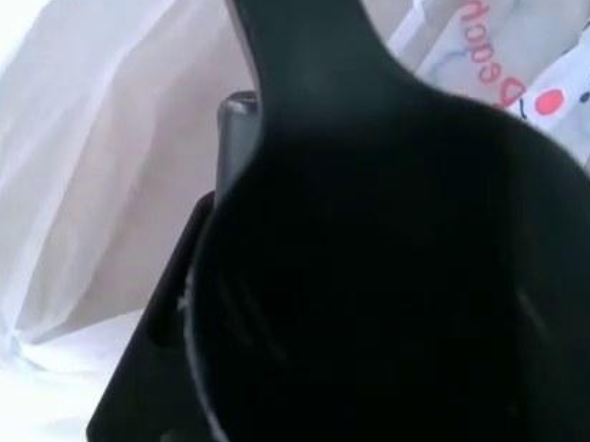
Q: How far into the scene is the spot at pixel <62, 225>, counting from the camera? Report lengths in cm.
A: 22.3 cm
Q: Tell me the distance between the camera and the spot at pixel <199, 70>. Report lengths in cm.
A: 23.7 cm
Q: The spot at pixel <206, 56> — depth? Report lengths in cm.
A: 23.7 cm
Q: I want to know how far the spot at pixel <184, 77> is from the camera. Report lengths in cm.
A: 23.6 cm
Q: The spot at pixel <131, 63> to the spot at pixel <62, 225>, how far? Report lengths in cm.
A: 8.8 cm
